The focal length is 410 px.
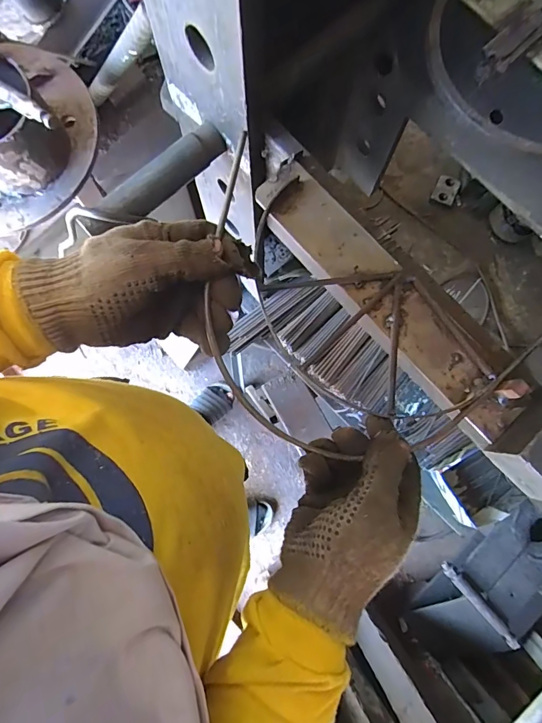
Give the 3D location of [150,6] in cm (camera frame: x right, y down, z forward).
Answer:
(-9.5, -28.1, 32.2)

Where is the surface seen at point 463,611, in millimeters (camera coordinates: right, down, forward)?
(459, 597, 972)

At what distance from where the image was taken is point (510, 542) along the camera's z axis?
0.83 meters

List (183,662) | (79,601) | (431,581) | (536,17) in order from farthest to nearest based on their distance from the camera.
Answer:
(431,581)
(536,17)
(183,662)
(79,601)

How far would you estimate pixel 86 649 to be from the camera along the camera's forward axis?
0.18 meters

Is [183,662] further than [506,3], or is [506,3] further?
[506,3]

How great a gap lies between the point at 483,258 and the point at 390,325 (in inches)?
47.24

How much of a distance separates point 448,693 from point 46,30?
147.2 centimetres

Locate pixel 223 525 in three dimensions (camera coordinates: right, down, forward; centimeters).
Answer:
(-3.4, 11.9, 29.5)

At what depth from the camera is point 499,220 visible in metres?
1.28

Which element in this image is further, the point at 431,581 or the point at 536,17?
the point at 431,581

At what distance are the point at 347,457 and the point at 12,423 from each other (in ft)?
0.72

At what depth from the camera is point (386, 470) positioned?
0.28 meters

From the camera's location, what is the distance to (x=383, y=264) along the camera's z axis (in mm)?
330

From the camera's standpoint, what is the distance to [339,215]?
1.116ft

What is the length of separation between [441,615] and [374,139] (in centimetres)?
108.9

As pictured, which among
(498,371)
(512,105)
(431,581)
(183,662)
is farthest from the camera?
(431,581)

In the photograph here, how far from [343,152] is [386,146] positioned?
0.246ft

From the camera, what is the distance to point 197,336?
310 mm

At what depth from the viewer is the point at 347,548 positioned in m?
0.26

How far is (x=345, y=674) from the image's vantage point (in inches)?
10.15

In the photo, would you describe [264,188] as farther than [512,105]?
No

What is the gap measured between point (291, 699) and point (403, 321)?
26.5cm
